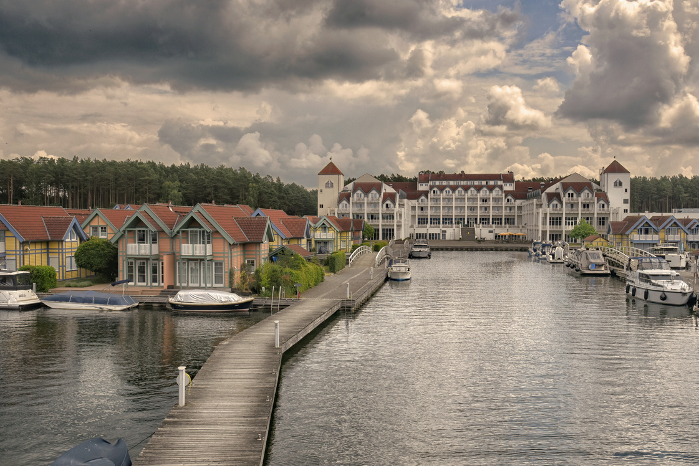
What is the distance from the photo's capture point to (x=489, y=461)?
16309 mm

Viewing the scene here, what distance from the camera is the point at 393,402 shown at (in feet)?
70.4

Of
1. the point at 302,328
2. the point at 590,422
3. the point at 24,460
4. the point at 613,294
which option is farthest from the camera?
the point at 613,294

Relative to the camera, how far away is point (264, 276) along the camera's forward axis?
44645 mm

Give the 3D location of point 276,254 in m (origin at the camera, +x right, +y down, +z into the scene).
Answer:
(-6.60, 2.01, 52.90)

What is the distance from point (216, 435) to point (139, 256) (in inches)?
1356

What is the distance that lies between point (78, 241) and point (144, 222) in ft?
41.6

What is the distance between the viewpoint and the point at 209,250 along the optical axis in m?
46.1

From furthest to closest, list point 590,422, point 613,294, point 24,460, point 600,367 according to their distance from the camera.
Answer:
point 613,294 > point 600,367 > point 590,422 > point 24,460

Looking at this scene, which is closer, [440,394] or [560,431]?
[560,431]

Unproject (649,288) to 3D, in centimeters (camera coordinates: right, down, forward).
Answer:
(2464, 457, 4711)

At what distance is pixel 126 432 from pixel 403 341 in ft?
56.6

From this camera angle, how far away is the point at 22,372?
25333mm

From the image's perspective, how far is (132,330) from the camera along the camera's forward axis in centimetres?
3460

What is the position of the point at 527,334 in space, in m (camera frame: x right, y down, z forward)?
(10.59, 6.10, 34.24)

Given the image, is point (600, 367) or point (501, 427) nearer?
point (501, 427)

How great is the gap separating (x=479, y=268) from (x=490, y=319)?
40.3m

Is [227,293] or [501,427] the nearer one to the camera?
[501,427]

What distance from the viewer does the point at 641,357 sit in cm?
2867

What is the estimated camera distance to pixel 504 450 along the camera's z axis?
56.0ft

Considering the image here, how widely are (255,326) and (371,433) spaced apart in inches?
594

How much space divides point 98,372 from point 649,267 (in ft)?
186

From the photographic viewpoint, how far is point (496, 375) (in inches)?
999
